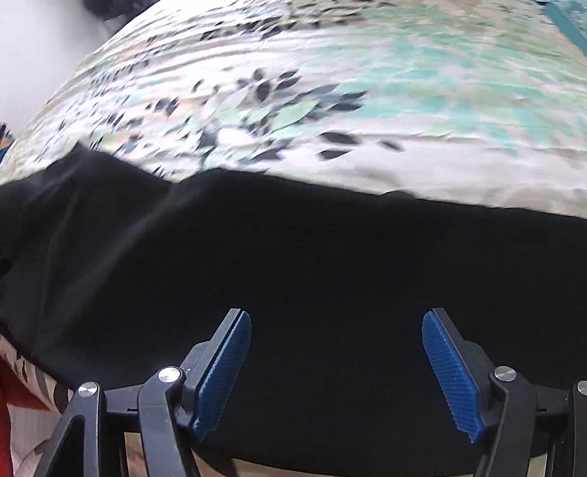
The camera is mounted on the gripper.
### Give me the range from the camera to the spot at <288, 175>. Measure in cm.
Looks like 23.6 cm.

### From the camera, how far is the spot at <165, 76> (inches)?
Depth: 16.7 in.

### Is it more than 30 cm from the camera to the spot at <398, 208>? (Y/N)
N

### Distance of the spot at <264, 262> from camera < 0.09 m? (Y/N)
N

